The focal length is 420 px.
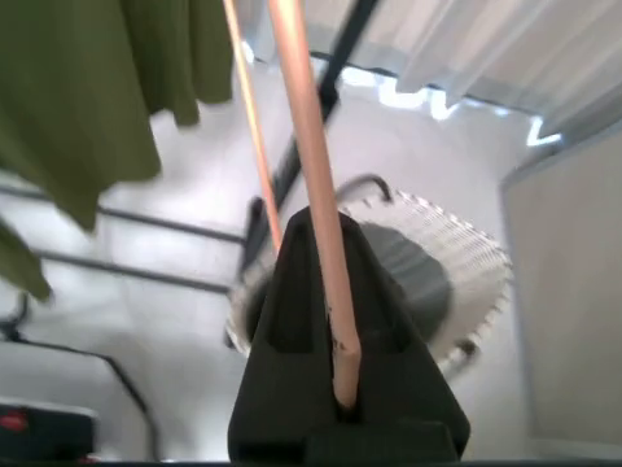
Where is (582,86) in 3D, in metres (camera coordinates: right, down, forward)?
(0.850, -0.462, 1.358)

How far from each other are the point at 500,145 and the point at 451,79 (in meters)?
0.30

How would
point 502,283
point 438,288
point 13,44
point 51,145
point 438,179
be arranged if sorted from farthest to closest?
point 438,179, point 438,288, point 502,283, point 51,145, point 13,44

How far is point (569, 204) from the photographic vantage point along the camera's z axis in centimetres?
122.0

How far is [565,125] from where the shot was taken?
1510 mm

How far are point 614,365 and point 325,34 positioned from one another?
3.862 feet

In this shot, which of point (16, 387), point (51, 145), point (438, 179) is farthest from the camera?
point (438, 179)

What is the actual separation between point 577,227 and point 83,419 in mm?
1257

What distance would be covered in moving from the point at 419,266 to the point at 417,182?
18.70 inches

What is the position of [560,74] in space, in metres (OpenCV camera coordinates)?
(0.768, -0.491, 1.333)

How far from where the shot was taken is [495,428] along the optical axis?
116.3cm

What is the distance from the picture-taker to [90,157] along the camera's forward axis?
0.56 meters

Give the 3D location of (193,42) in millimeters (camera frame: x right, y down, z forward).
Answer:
(-177, -287, 615)

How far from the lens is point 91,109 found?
0.49 metres

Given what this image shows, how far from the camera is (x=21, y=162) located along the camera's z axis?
43.8cm

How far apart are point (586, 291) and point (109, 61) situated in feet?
3.91

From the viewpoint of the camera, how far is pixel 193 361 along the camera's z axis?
1006 millimetres

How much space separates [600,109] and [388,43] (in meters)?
0.73

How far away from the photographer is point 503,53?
3.949 ft

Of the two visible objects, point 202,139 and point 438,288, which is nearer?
point 438,288

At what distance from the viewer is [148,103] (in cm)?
66.1

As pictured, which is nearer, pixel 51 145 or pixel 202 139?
pixel 51 145

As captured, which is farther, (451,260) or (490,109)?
(490,109)
